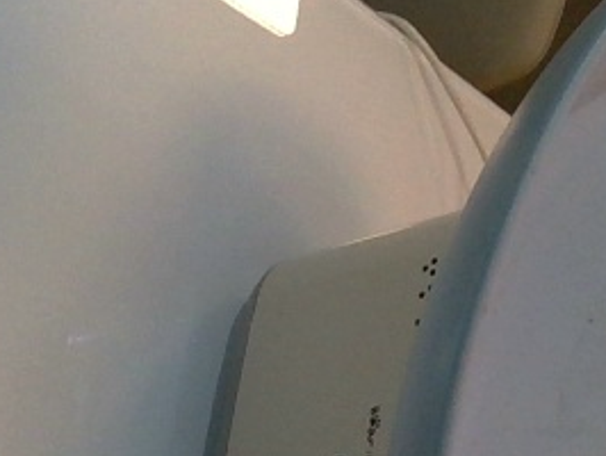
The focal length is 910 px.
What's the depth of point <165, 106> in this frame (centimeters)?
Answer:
52.7 cm
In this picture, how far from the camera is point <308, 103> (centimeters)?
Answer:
61.7 cm
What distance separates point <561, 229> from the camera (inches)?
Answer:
4.9 in
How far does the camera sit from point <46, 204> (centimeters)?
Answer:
45.3 cm
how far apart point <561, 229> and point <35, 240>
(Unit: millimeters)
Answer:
359 mm
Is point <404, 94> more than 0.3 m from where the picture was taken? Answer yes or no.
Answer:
Yes
